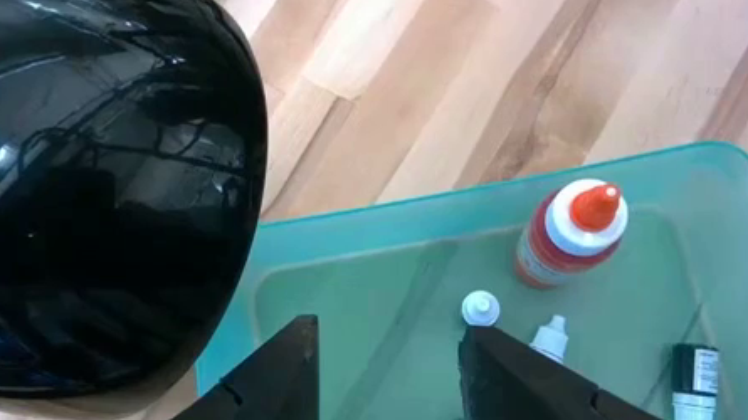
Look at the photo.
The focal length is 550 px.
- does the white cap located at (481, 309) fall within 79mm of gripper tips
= Nope
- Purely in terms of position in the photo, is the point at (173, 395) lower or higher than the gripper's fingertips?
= Lower
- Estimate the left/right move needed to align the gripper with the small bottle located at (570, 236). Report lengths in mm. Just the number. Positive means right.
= 73
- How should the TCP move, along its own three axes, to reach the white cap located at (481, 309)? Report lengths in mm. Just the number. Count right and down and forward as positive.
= (54, 61, 138)
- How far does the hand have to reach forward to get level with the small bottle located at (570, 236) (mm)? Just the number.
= 95
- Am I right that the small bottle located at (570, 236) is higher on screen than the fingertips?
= Yep
